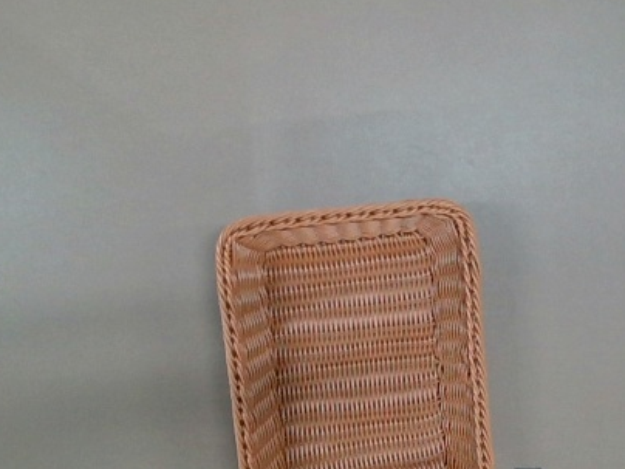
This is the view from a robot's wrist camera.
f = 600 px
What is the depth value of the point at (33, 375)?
The depth of the point at (33, 375) is 65.3 centimeters.
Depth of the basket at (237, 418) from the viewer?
The camera's distance to the basket at (237, 418) comes out to 58.0 centimeters.
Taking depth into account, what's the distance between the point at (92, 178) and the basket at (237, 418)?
A string stretched from the point at (92, 178) to the basket at (237, 418) would measure 28.5 centimeters.
